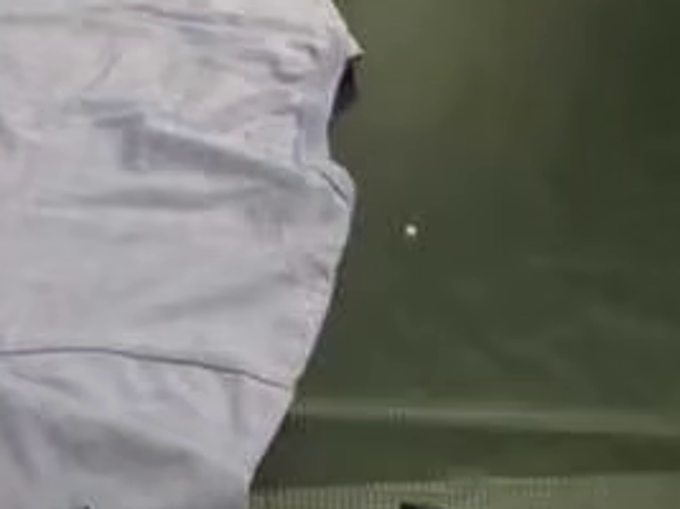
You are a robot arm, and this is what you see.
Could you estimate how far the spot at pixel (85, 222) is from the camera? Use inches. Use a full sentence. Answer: Relative to the camera, the spot at pixel (85, 222) sits at a depth of 14.7 inches.
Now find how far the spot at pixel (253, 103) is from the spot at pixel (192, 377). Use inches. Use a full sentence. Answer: The segment joining the spot at pixel (192, 377) and the spot at pixel (253, 103) has a length of 7.4 inches.
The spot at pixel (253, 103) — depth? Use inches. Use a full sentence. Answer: From the look of it, the spot at pixel (253, 103) is 17.6 inches from the camera.
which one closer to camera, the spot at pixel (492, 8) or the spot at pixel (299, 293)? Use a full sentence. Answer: Looking at the spot at pixel (492, 8) and the spot at pixel (299, 293), what sits nearer the lens is the spot at pixel (299, 293).
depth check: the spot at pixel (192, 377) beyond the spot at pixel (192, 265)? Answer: No.
